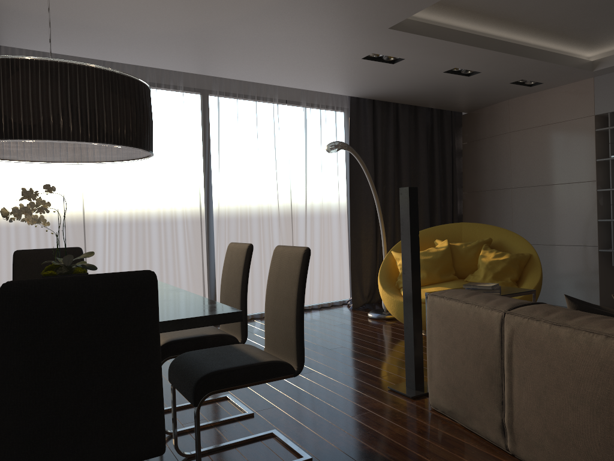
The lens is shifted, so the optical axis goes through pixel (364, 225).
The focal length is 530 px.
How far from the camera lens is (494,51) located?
4618 mm

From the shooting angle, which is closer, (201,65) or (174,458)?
(174,458)

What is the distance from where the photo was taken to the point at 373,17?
373cm

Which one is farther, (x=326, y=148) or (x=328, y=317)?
(x=328, y=317)

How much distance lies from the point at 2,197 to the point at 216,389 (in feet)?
11.4

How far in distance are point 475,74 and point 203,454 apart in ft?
14.1

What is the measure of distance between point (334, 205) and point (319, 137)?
86 cm

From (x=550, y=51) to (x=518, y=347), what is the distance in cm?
370

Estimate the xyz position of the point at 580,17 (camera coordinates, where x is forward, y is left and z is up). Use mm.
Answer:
(4367, -1788, 1721)

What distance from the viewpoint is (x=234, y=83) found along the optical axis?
575cm

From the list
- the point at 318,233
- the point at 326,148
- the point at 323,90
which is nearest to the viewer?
the point at 326,148

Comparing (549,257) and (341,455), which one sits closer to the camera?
(341,455)

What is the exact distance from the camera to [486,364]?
242 cm

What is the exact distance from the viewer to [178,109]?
5316 mm

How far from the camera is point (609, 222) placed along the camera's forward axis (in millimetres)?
5756

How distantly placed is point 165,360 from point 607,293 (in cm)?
474

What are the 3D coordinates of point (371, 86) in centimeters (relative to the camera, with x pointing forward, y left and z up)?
(570, -7, 150)

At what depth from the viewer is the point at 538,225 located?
20.6 feet

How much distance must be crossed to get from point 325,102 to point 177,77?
1.82 m

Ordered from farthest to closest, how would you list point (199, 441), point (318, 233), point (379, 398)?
1. point (318, 233)
2. point (379, 398)
3. point (199, 441)

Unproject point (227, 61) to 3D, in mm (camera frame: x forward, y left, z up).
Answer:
(4638, 1207, 1438)

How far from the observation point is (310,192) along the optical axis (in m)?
6.34

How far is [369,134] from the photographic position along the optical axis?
6.41 m
